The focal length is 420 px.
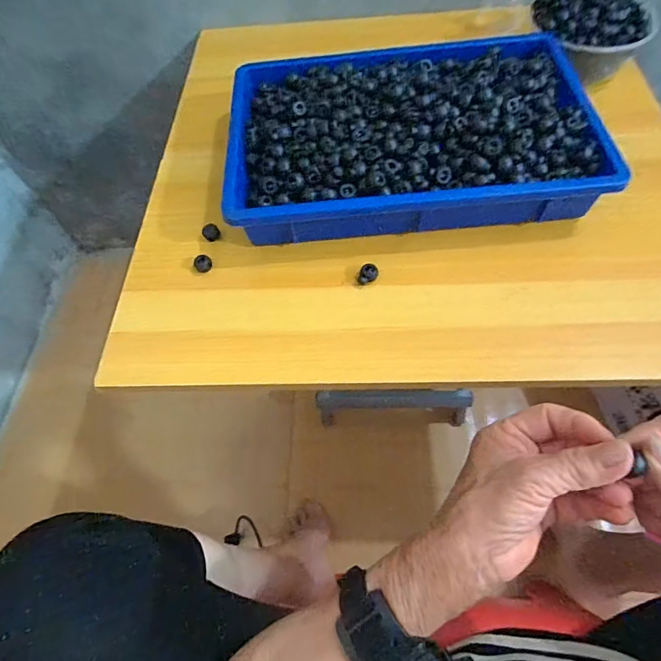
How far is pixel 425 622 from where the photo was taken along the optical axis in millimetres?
254

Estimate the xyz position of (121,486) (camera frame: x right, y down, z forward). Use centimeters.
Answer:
(-41.6, 31.1, 84.6)

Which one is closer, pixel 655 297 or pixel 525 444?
pixel 525 444

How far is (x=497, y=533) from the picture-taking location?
0.24 meters

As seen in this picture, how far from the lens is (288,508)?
2.635 ft

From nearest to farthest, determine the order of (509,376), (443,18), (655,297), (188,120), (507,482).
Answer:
(507,482) → (509,376) → (655,297) → (188,120) → (443,18)

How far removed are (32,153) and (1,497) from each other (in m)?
0.71

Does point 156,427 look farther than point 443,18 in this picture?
Yes

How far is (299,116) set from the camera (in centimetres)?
43.8

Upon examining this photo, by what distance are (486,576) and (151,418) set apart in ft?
2.52

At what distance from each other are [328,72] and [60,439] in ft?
2.83

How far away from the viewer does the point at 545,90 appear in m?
0.45

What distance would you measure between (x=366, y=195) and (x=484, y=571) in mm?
313

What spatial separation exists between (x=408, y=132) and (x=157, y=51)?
536 millimetres

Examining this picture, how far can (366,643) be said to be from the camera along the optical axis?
25.1 centimetres

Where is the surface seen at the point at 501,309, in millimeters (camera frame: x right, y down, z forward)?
(154, -19, 384)

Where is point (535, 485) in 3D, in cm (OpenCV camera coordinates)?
(11.8, 8.9, 24.3)

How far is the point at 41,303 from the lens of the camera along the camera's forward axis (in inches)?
39.71

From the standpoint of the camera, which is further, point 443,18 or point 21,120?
point 21,120

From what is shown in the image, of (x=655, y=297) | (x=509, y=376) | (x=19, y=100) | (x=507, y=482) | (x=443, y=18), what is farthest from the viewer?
(x=19, y=100)

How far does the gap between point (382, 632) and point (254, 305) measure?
273mm

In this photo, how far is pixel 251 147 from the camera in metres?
0.44

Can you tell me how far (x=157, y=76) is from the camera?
733 millimetres
